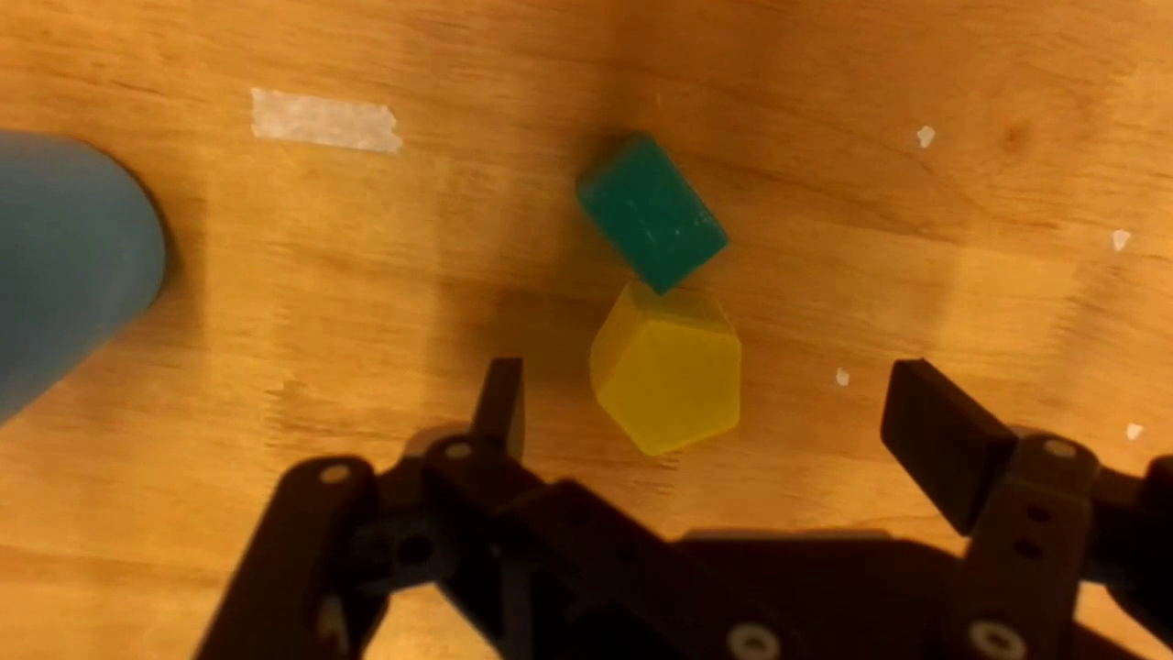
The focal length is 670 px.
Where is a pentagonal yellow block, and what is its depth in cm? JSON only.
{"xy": [665, 351], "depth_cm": 17.0}
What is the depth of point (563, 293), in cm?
20.4
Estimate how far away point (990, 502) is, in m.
0.09
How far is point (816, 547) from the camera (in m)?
0.09
